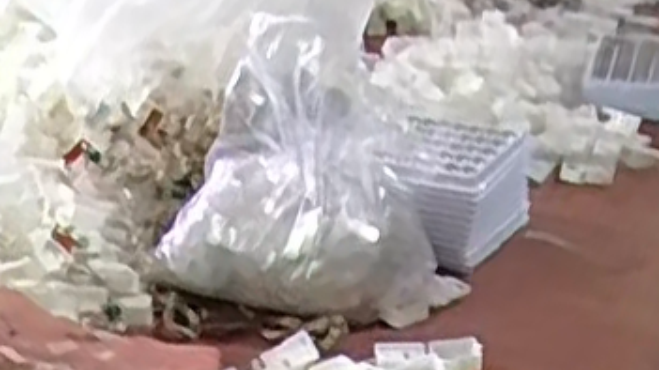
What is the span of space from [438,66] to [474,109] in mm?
80

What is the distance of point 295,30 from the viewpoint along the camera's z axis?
0.607 meters

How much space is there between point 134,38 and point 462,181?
0.974 ft

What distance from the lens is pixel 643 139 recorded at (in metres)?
0.868

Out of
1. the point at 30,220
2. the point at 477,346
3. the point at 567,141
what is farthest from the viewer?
the point at 567,141

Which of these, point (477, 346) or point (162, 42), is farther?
point (162, 42)

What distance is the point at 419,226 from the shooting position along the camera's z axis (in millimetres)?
641

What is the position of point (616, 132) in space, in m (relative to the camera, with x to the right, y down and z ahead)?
(0.217, -0.040, 0.836)

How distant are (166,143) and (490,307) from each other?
24.0 cm

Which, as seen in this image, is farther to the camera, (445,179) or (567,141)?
(567,141)

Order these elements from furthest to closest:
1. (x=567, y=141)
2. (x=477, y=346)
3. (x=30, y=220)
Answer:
(x=567, y=141) → (x=30, y=220) → (x=477, y=346)

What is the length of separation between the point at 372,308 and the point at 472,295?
0.065 meters

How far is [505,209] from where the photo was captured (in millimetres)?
716

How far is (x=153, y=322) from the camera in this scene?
25.20 inches

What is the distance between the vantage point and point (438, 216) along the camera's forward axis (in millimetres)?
658

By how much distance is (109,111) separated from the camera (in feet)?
2.530

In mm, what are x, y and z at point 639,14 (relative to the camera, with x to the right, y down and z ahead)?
(328, -181, 1172)

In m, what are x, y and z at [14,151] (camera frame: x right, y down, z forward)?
(-0.227, -0.024, 0.788)

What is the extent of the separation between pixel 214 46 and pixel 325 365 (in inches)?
13.28

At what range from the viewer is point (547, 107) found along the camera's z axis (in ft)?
2.839

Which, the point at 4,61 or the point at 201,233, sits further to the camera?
the point at 4,61

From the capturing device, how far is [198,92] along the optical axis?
820 millimetres

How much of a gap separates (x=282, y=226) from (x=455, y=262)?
4.47 inches
